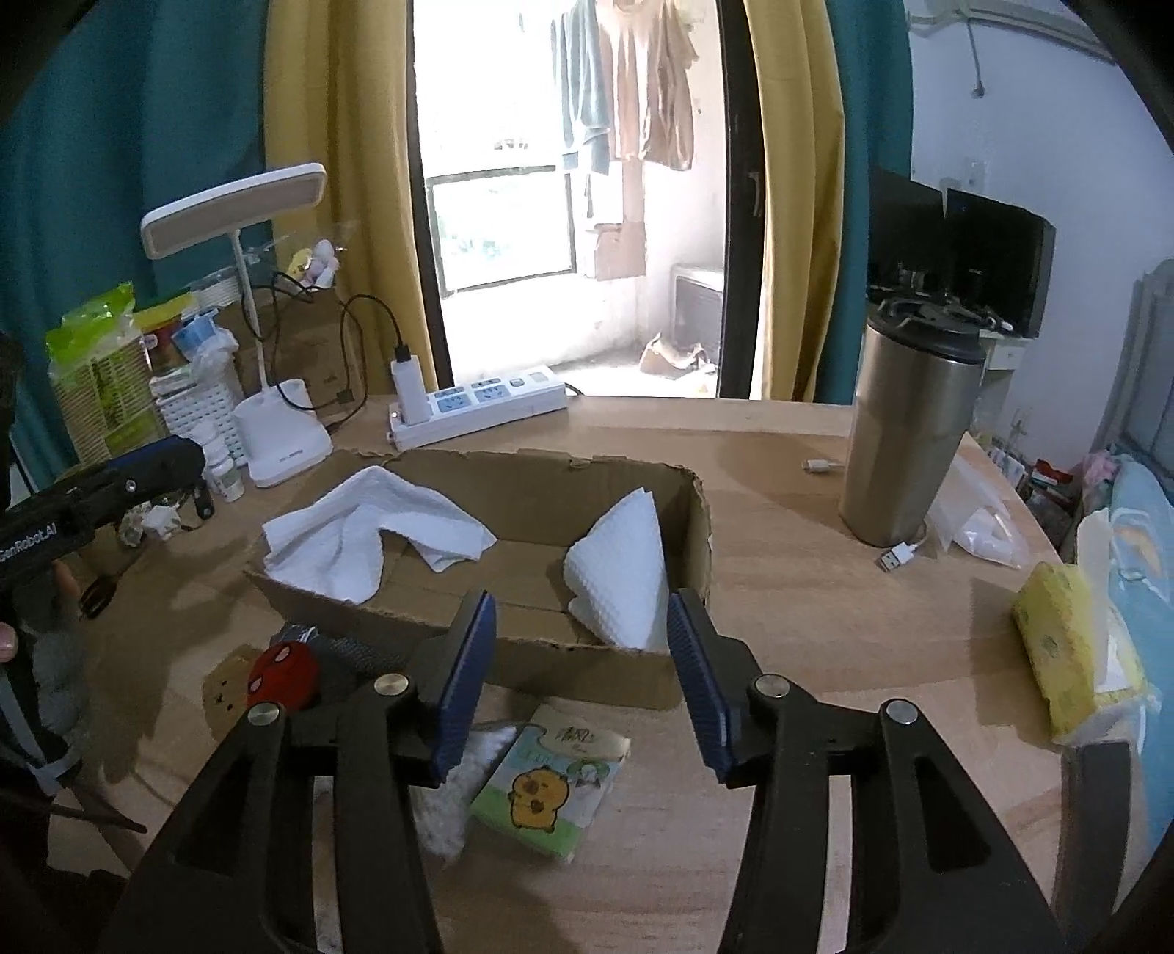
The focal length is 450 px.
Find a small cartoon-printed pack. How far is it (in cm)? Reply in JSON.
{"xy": [552, 780], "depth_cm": 15.9}
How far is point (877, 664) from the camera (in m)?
0.20
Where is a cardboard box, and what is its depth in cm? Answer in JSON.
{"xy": [540, 501], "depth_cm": 29.2}
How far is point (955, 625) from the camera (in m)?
0.21
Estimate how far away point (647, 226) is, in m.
2.15
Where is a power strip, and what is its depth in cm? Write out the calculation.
Location: (491, 402)
Opposite edges: (389, 429), (562, 383)
Size in the image = sqrt((562 - 389)**2 + (429 - 383)**2) = 179 px
Real size ~ 18.6 cm
Distance = focal length * real size / size in the image = 450 * 18.6 / 179 = 46.8 cm
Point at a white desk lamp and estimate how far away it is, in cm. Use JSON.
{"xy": [283, 439], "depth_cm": 42.0}
